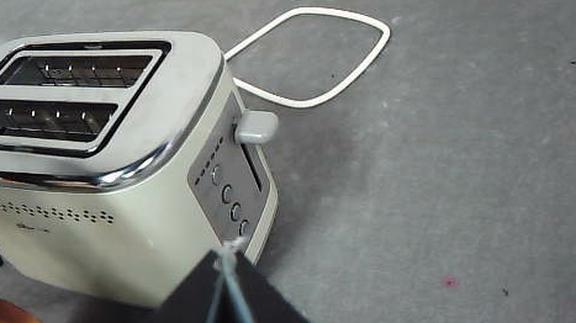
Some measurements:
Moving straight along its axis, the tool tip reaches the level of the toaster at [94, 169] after 191 millimeters.
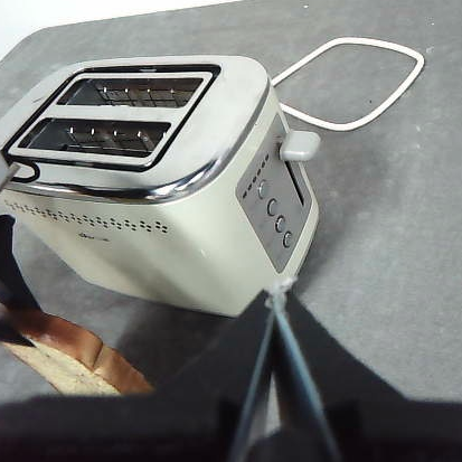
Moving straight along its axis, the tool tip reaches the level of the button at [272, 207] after 244 millimeters.
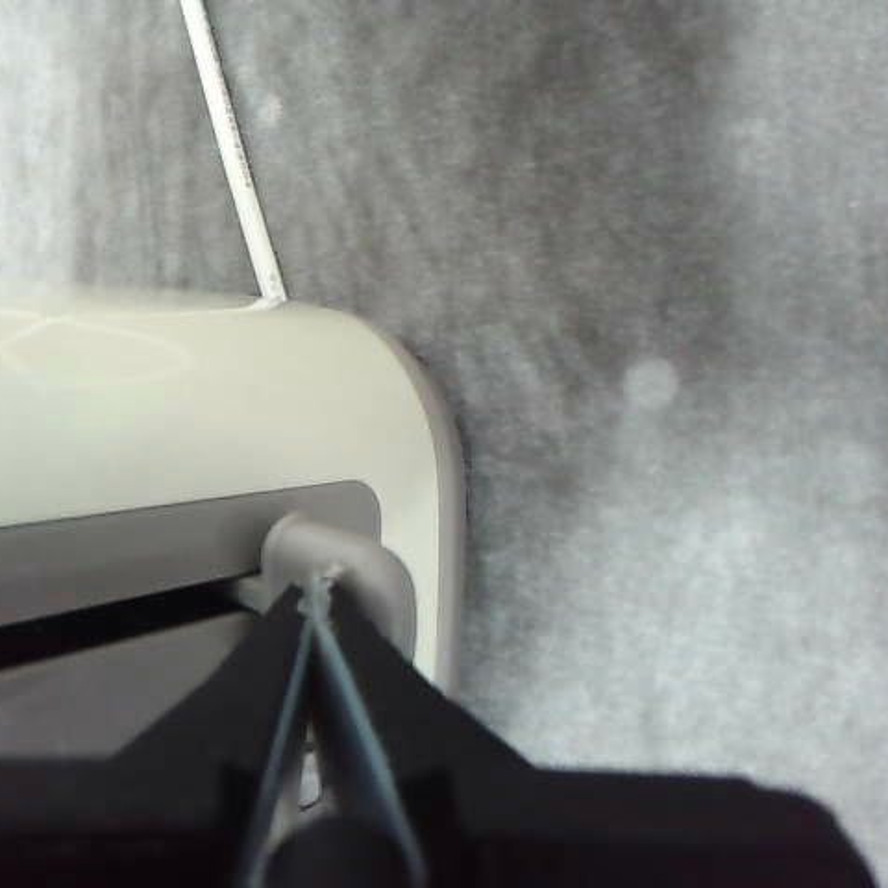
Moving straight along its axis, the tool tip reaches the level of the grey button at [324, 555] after 21 millimeters.
